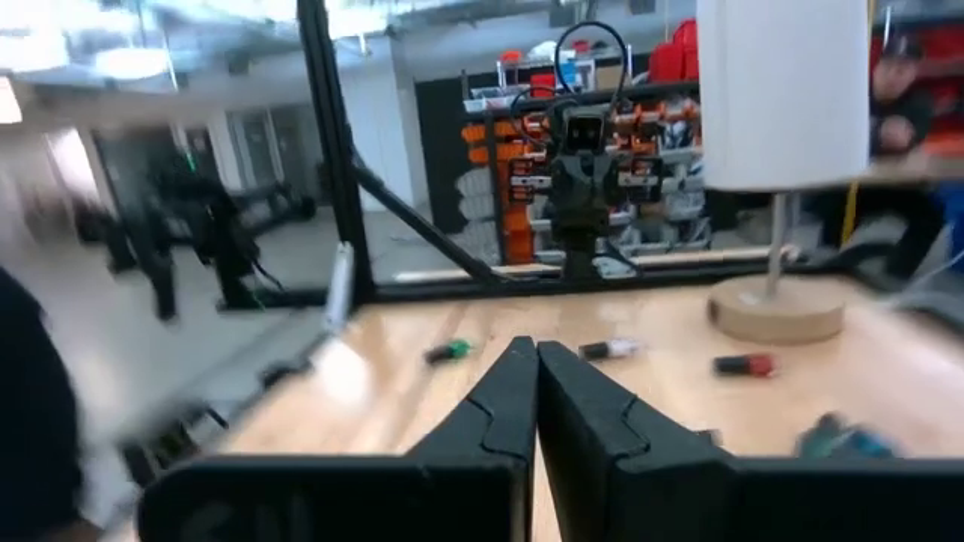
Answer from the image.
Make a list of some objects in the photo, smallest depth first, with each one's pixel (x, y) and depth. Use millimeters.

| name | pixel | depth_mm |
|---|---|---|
| dark teal object | [830, 437] | 346 |
| white table lamp | [785, 83] | 455 |
| red and black marker | [750, 365] | 463 |
| white and black marker | [615, 348] | 535 |
| green and black marker | [458, 348] | 585 |
| red container | [690, 54] | 2091 |
| red container | [686, 35] | 2108 |
| red container | [666, 60] | 2167 |

